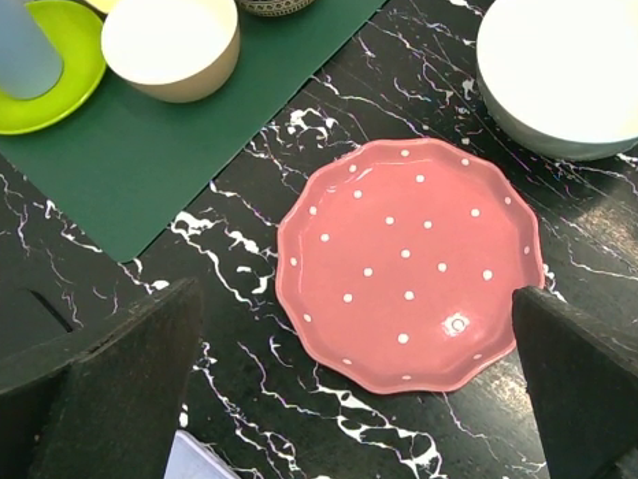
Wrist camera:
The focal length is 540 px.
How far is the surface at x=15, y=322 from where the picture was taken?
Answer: 441 millimetres
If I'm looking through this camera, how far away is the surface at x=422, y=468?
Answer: 360 millimetres
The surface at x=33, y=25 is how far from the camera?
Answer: 482 millimetres
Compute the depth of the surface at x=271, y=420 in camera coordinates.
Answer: 388 millimetres
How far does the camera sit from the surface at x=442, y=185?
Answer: 415 millimetres
